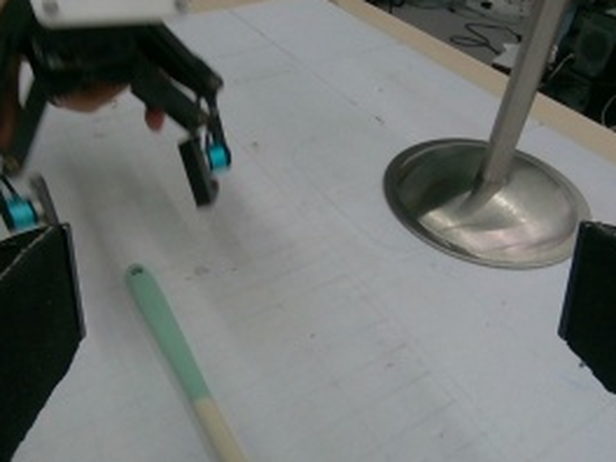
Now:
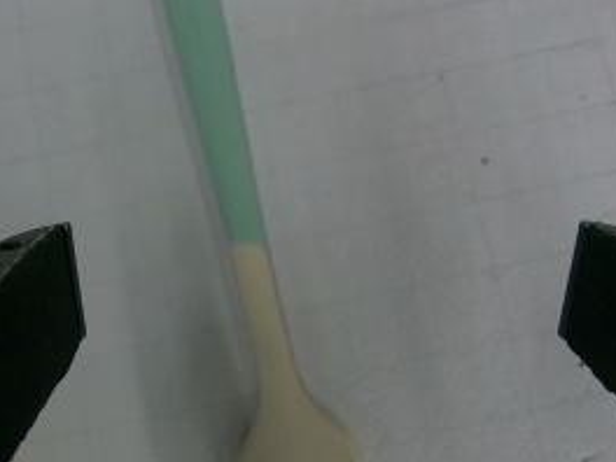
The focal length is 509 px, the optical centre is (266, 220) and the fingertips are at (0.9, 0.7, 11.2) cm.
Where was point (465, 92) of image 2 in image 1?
[293, 309]
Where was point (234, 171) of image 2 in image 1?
[187, 368]
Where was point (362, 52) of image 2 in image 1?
[239, 305]
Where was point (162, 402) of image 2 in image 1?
out of view
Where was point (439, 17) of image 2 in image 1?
[272, 282]
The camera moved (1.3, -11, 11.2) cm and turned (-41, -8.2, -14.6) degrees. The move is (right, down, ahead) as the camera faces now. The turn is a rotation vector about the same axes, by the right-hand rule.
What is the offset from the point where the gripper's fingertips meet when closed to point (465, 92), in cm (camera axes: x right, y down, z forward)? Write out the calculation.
Match in image 1: (293, 309)
Lens distortion: small
Without the rotation = (293, 309) rotated by (41, 8.2, 14.6) degrees = (405, -68)
Parallax in y = -68 - 92 = -160 px
Pixels from centre = -68 - 220 = -288 px
Depth = (focal length · move down - pixels from centre · move ahead) / parallax = (509 · (-11) - (-288) · 11.2) / (-160) = (-5599 - (-3225.6)) / (-160) = -2373.4 / (-160) = 14.8 cm
Right of the camera = (x - centre x) · depth / focal length = (465 - 266) · 14.8 / 509 = 5.8 cm
Down from the camera = (y - centre y) · depth / focal length = (92 - 220) · 14.8 / 509 = -3.7 cm
Offset = (right, down, depth) - fingertips = (5.8, -3.7, 14.8) - (0.9, 0.7, 11.2) = (4.9, -4.4, 3.6) cm
Would closing now pinch that exact spot? no
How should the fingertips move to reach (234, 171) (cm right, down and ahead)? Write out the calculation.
Match in image 1: (187, 368)
Lens distortion: small
Without the rotation = (187, 368) rotated by (41, 8.2, 14.6) degrees = (274, -28)
Parallax in y = -28 - 171 = -199 px
Pixels from centre = -28 - 220 = -248 px
Depth = (focal length · move down - pixels from centre · move ahead) / parallax = (509 · (-11) - (-248) · 11.2) / (-199) = (-5599 - (-2777.6)) / (-199) = -2821.4 / (-199) = 14.2 cm
Right of the camera = (x - centre x) · depth / focal length = (234 - 266) · 14.2 / 509 = -0.9 cm
Down from the camera = (y - centre y) · depth / focal length = (171 - 220) · 14.2 / 509 = -1.4 cm
Offset = (right, down, depth) - fingertips = (-0.9, -1.4, 14.2) - (0.9, 0.7, 11.2) = (-1.8, -2.1, 3.0) cm
Would closing now pinch that exact spot? no
